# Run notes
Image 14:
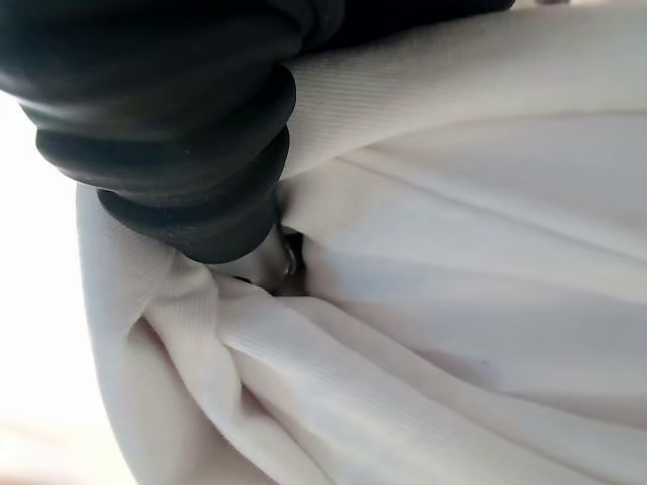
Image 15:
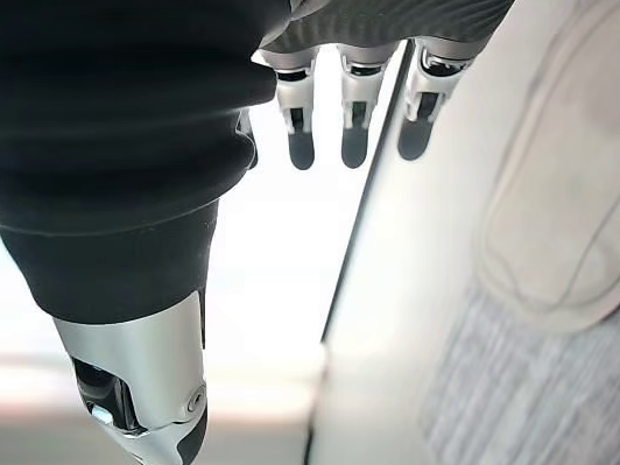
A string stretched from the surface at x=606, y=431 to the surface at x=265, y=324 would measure 1.752m.
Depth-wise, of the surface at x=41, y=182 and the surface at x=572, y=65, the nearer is the surface at x=41, y=182.
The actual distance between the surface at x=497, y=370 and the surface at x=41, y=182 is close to 1.056m.
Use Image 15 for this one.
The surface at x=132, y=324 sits 0.069m from the camera.
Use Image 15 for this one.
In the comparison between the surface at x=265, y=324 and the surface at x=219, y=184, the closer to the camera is the surface at x=219, y=184.
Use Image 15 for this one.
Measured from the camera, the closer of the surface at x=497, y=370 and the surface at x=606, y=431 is the surface at x=606, y=431.
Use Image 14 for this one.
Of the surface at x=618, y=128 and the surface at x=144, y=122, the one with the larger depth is the surface at x=618, y=128.
